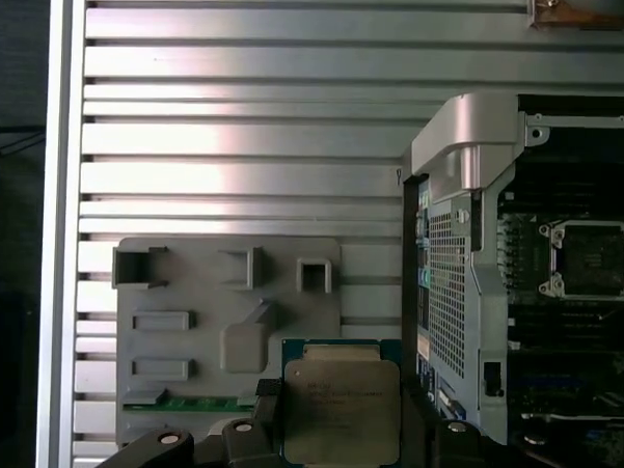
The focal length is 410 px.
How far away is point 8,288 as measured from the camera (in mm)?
1273

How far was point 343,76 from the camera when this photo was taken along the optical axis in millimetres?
416

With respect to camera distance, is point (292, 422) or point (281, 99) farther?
point (281, 99)

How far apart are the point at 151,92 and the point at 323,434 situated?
0.385 metres

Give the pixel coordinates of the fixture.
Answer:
[224,323]

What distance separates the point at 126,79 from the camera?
421 mm

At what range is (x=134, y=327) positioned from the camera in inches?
15.60

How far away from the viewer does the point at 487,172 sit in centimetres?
24.3

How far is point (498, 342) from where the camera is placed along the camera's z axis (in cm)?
23.6

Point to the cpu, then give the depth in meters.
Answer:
(343, 412), 0.150 meters

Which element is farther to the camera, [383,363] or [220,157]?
[220,157]

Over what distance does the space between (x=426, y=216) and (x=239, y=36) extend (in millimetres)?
262

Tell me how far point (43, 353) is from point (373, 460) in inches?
15.52

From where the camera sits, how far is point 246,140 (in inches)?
16.37

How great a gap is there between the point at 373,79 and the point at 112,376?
1.301ft

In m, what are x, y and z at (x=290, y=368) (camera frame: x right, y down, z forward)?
(-0.008, 0.050, 0.152)

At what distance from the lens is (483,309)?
0.776ft

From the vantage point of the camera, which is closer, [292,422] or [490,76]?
[292,422]

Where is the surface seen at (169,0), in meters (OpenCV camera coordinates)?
(-0.147, -0.242, 0.423)
